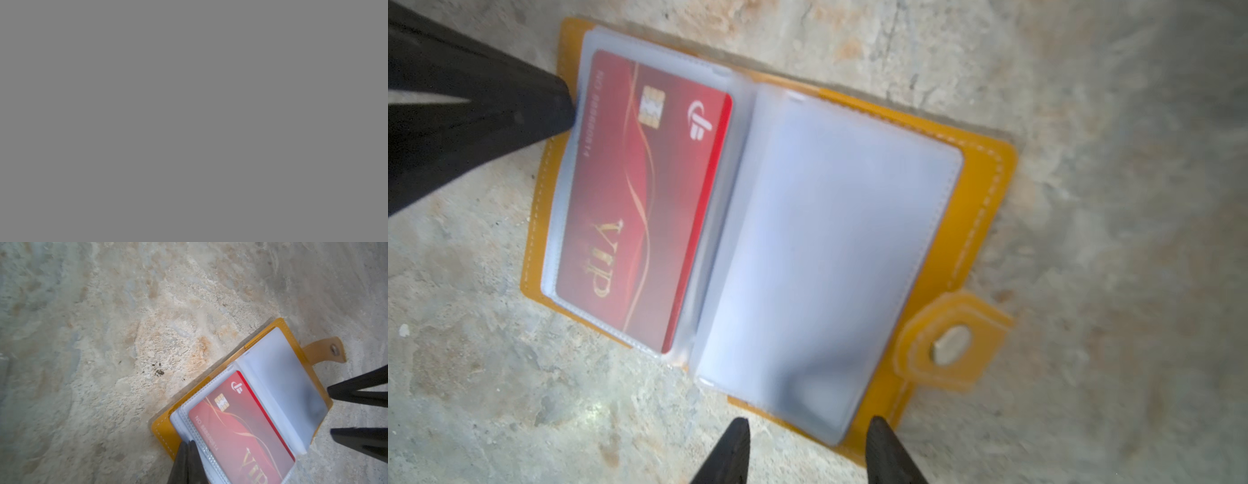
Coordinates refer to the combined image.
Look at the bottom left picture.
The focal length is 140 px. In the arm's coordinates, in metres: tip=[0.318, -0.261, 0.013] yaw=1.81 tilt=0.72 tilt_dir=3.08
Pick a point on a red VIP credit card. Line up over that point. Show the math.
Red VIP credit card: at (235, 430)
Spot straight below the gripper: (182, 445)
Error right in the image: about 0.037 m
Error up in the image: about 0.009 m
Image right, in the arm's axes = (cos(yaw), sin(yaw)) = (cos(1.81), sin(1.81)) = (-0.237, 0.972)
Image up, in the arm's axes = (-sin(yaw), cos(yaw)) = (-0.972, -0.237)
Move = error right * image right + error up * image up = 0.037 * (-0.237, 0.972) + 0.009 * (-0.972, -0.237) = (-0.018, 0.034) m
Target = tip + move = (0.318, -0.261) + (-0.018, 0.034) = (0.300, -0.227) m
Distance to move = sqrt((-0.018)^2 + 0.034^2) = 0.038 m
Already lined up (within 0.02 m)? 0.038 >= 0.02, so no
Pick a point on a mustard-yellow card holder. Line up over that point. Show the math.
Mustard-yellow card holder: at (163, 430)
Spot straight below the gripper: (182, 445)
Error right in the image: about -0.015 m
Error up in the image: about 0.011 m
Image right, in the arm's axes = (cos(yaw), sin(yaw)) = (cos(1.81), sin(1.81)) = (-0.237, 0.972)
Image up, in the arm's axes = (-sin(yaw), cos(yaw)) = (-0.972, -0.237)
Move = error right * image right + error up * image up = -0.015 * (-0.237, 0.972) + 0.011 * (-0.972, -0.237) = (-0.007, -0.017) m
Target = tip + move = (0.318, -0.261) + (-0.007, -0.017) = (0.311, -0.278) m
Distance to move = sqrt((-0.007)^2 + (-0.017)^2) = 0.018 m
Already lined up (within 0.02 m)? 0.018 < 0.02, so yes
